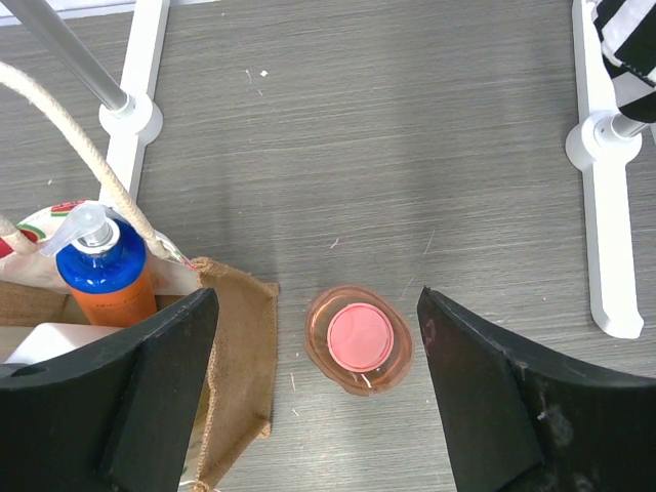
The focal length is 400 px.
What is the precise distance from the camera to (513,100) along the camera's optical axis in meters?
0.418

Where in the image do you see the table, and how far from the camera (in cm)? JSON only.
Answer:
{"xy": [410, 123], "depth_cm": 41.9}

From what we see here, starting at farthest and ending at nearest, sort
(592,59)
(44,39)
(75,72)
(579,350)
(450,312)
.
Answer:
1. (592,59)
2. (579,350)
3. (75,72)
4. (44,39)
5. (450,312)

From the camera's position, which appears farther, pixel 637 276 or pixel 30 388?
pixel 637 276

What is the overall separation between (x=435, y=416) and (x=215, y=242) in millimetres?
264

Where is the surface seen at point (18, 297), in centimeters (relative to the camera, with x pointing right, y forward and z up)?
(-24.9, 32.6, -3.9)

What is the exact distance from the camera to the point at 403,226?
39.6cm

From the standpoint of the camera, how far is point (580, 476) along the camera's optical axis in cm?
6.1

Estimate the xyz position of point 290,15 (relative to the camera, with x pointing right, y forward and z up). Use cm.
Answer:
(-3.7, 45.8, 26.9)

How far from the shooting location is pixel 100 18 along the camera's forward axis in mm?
476

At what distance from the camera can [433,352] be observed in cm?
13.2

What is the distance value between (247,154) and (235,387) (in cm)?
25.0

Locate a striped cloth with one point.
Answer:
(630,27)

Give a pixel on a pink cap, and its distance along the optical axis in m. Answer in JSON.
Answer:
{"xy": [358, 338], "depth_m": 0.208}

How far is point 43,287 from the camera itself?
1.113 feet

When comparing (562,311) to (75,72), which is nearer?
(75,72)

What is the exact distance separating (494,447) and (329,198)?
338 mm

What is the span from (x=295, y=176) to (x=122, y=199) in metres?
0.213

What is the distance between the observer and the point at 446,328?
117 mm

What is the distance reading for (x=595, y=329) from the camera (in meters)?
0.363
